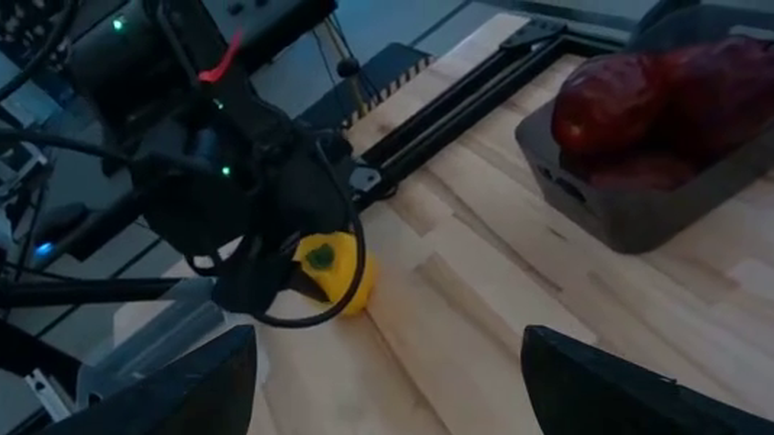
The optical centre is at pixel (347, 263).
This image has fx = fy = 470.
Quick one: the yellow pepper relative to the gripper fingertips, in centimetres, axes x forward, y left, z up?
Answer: [32.3, 3.3, 2.8]
